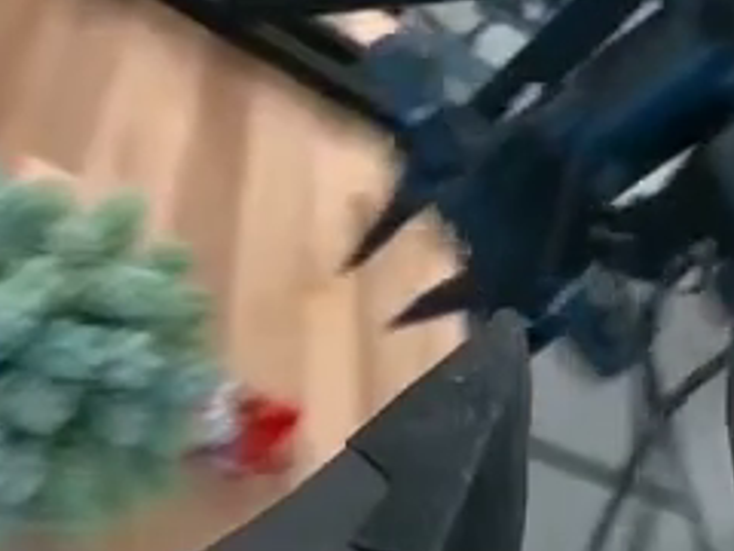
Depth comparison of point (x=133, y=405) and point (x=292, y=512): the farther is point (x=133, y=405).
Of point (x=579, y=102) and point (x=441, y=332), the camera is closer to point (x=579, y=102).
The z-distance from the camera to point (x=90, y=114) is 62.8 cm.
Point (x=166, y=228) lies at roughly 61.1 cm from the camera.
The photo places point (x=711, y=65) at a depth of 37.6 cm.
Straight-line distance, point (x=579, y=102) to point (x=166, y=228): 28.9 cm.
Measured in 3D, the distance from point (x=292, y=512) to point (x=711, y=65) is 35.3 cm.
